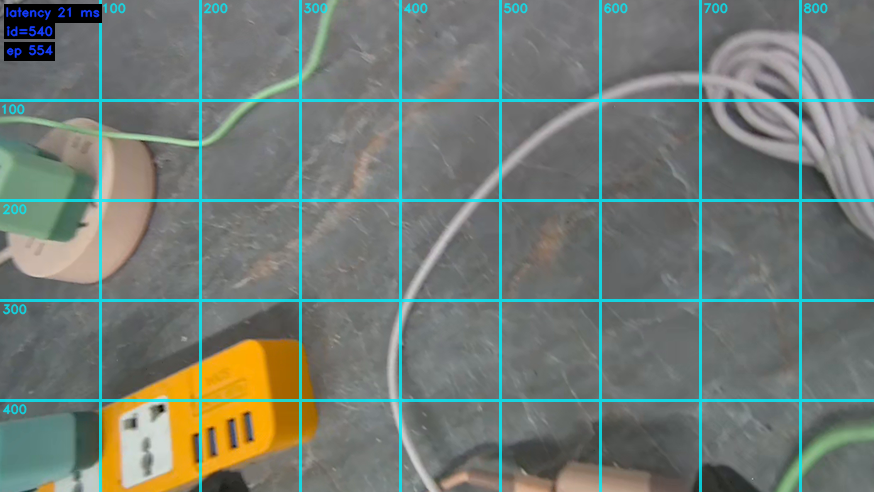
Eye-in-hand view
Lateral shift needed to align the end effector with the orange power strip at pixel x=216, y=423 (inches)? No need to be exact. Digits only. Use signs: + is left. 5
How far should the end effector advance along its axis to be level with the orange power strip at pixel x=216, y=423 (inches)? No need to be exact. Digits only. 4
